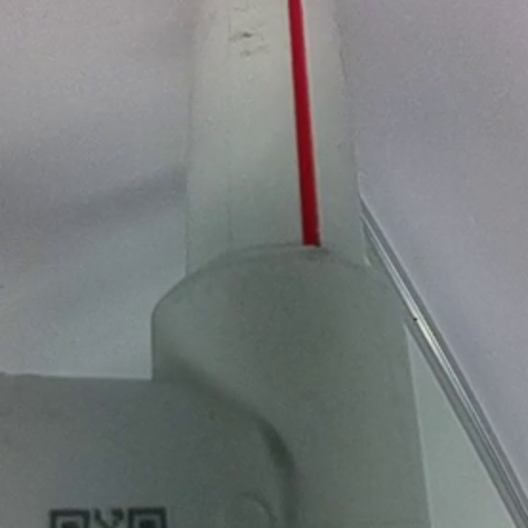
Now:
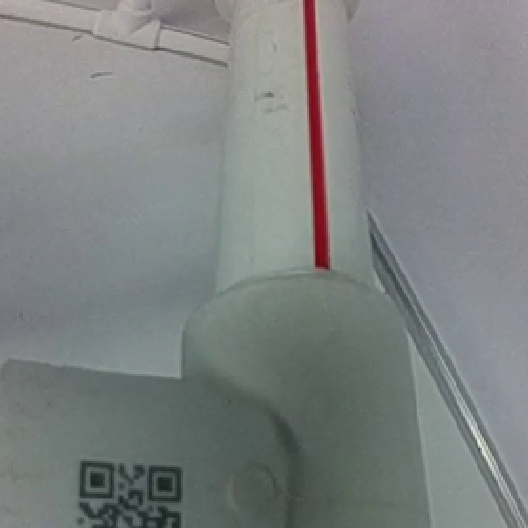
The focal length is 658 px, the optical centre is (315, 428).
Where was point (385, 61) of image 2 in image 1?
out of view
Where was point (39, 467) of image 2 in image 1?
on the gripper
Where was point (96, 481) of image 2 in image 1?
on the gripper
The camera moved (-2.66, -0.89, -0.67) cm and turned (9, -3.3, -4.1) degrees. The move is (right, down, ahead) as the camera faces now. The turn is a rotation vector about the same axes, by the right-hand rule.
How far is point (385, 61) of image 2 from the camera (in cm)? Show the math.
In image 1: out of view, so can't triangulate
Estimated depth: about 60.5 cm
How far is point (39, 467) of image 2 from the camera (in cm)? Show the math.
In image 1: it moves with the camera, so can't triangulate
Estimated depth: about 6.0 cm
